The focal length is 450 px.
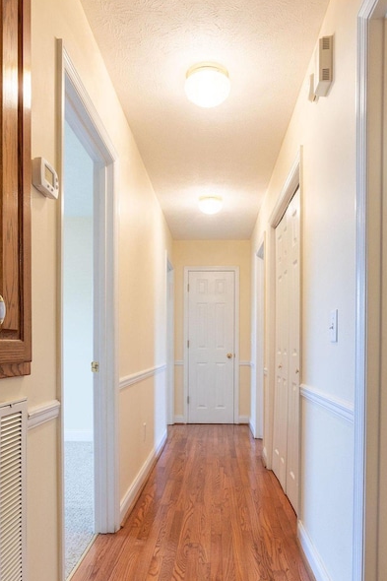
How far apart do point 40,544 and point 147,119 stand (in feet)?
8.18

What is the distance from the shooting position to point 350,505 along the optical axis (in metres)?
1.43

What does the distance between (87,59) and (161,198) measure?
7.86 ft

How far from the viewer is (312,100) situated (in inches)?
84.7

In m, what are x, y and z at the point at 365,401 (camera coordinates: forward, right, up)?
(1.31, 0.52, -0.33)

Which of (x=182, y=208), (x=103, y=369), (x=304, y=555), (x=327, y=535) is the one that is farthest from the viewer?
(x=182, y=208)

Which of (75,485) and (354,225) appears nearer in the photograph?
(354,225)

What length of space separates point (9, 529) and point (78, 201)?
4.00m

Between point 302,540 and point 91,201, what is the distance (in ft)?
12.3

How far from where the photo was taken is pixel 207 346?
233 inches

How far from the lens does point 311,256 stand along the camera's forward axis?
87.6 inches

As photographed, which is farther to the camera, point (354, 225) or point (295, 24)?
point (295, 24)

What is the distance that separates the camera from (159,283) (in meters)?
4.45

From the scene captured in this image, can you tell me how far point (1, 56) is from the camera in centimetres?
119

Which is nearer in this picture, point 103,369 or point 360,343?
point 360,343

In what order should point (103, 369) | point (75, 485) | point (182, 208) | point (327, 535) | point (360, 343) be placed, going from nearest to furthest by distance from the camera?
point (360, 343) < point (327, 535) < point (103, 369) < point (75, 485) < point (182, 208)

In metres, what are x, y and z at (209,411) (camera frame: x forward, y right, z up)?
(5.85, 0.21, -1.61)

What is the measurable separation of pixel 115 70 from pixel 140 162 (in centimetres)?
106

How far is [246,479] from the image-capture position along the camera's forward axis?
3328 millimetres

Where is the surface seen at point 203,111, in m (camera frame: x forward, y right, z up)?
(2.89, 0.06, 1.05)

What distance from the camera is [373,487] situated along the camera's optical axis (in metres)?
1.28

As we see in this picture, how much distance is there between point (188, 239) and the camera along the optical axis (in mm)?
6091

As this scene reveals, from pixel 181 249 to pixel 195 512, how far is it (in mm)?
3973
